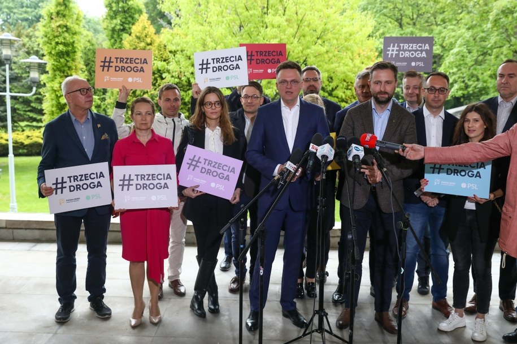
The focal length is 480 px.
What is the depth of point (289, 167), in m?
2.973
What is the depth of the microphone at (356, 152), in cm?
291.6
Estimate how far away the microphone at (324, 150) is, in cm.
292.4
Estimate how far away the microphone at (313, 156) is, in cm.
298.6
